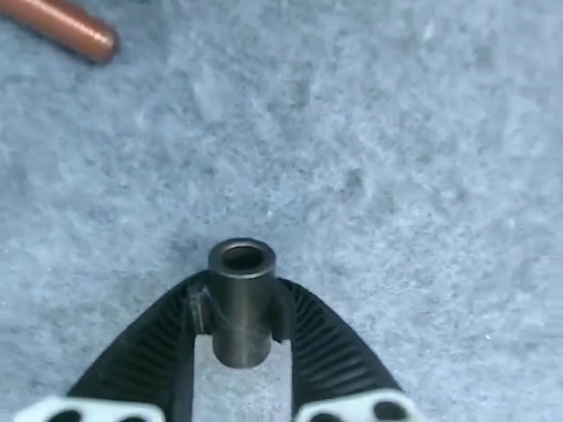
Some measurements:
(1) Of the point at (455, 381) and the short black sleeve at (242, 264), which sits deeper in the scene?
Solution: point at (455, 381)
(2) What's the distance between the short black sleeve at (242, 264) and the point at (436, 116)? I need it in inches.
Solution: 2.6
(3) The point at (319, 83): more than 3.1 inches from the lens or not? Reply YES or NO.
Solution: YES
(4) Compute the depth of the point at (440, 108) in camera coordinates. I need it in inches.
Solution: 4.1
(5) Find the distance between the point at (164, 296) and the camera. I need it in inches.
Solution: 4.3
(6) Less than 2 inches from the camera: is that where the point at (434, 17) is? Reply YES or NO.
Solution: NO
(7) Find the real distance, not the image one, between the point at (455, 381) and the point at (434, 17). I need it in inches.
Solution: 4.9
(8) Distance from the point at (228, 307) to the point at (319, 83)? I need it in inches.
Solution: 2.5
